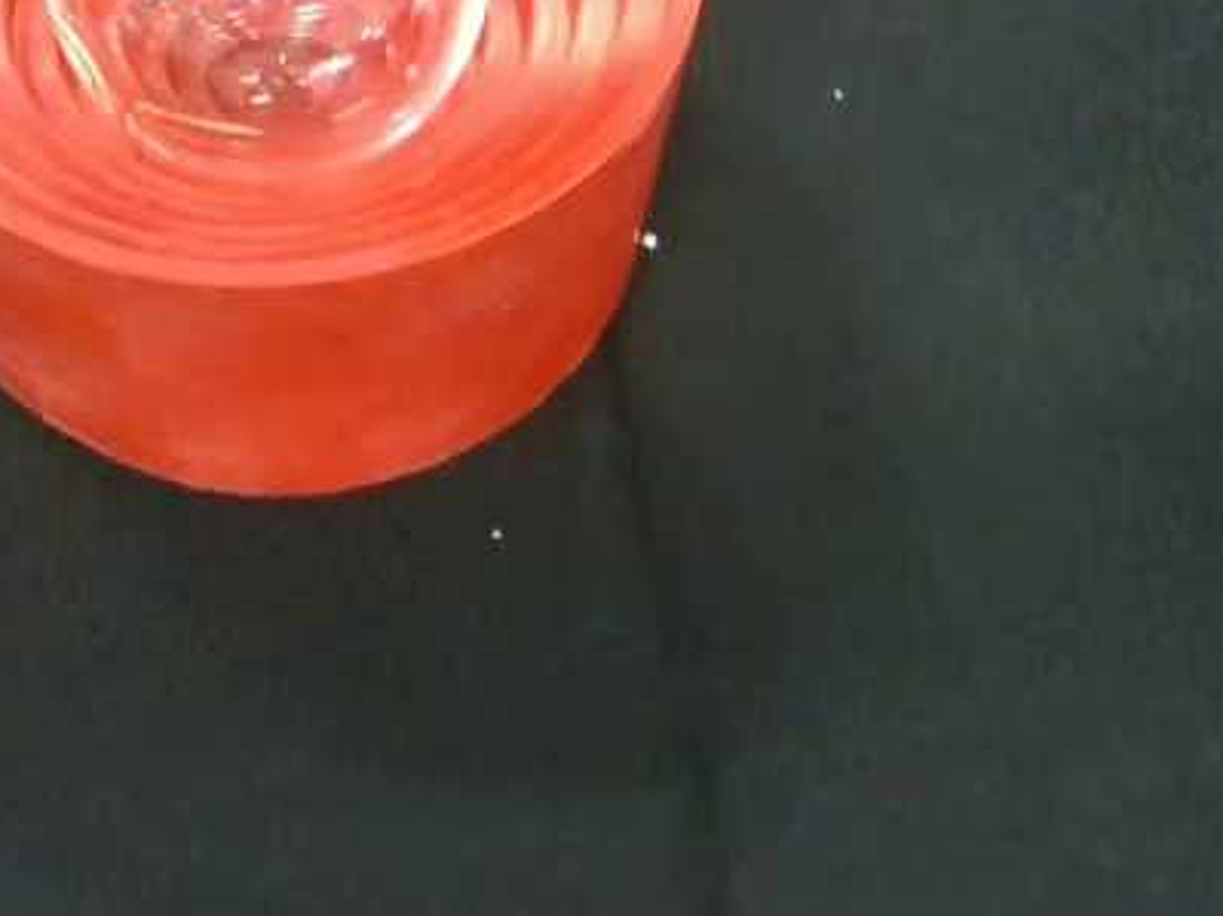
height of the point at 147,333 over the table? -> 0.035 meters
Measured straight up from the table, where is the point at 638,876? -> 0.000 meters
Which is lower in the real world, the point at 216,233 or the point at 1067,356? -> The point at 1067,356
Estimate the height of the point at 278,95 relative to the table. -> 0.037 meters
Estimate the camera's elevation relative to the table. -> 0.206 meters
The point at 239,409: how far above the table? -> 0.021 meters
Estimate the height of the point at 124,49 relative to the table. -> 0.040 meters
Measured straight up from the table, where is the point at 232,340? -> 0.037 meters
